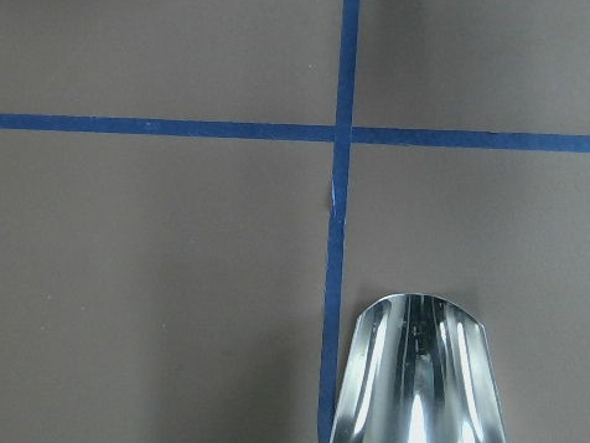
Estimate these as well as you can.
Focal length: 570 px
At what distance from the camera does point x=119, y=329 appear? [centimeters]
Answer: The camera is 36.2 centimeters from point x=119, y=329.
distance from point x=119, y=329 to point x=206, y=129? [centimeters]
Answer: It comes to 13.7 centimeters.
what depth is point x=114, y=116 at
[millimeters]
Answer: I'd say 366 millimeters.
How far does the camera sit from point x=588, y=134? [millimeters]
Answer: Around 333 millimeters.
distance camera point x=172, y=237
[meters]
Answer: Close to 0.360 meters.
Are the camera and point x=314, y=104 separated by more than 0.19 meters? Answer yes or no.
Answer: Yes
